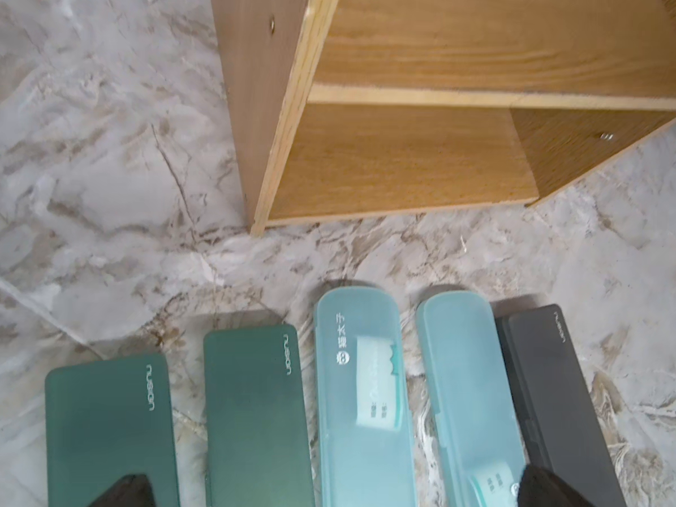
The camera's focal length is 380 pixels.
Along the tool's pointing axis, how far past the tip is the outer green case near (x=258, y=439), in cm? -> 12.3 cm
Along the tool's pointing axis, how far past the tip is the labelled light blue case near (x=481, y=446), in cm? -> 16.1 cm
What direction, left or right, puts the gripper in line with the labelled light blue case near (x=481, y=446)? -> right
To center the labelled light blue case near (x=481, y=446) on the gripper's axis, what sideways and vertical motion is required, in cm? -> right by 12.0 cm, then down by 17.6 cm
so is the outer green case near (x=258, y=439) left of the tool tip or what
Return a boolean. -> true
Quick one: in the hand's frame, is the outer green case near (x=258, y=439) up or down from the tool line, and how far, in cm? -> down by 12.4 cm
